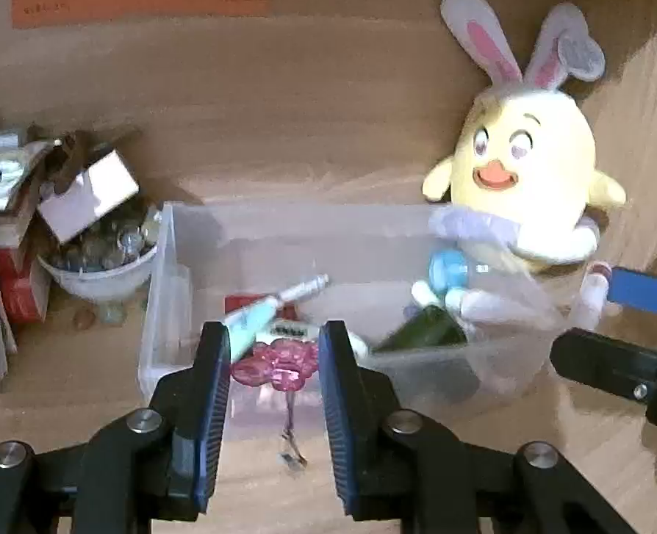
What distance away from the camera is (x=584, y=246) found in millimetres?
356

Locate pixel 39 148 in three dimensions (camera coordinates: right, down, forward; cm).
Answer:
(-20.0, -8.0, 25.9)

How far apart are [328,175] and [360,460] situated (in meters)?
0.385

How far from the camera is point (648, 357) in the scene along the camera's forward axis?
0.402 feet

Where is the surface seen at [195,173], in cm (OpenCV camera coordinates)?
(-11.8, -8.3, 38.5)

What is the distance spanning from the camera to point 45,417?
24.1 cm

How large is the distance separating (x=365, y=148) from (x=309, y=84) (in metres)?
0.092

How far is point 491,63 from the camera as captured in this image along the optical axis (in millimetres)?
395

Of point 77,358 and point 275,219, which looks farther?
point 275,219

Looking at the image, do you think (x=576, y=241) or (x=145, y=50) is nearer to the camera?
(x=145, y=50)

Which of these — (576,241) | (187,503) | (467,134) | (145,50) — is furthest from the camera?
(467,134)

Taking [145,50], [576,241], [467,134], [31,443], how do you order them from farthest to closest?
[467,134], [576,241], [145,50], [31,443]

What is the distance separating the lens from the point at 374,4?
0.352 meters

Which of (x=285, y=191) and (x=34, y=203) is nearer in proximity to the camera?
(x=34, y=203)

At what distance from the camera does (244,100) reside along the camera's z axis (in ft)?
1.191

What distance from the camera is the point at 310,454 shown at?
0.858 feet

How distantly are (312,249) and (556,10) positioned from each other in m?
0.353

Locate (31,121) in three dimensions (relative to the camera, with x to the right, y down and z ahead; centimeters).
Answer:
(-24.0, -11.5, 29.5)

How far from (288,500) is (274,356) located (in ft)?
0.486

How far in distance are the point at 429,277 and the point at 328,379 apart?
314 millimetres

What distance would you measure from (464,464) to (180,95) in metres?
0.351

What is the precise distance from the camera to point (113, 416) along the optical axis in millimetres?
256

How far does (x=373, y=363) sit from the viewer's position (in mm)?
231
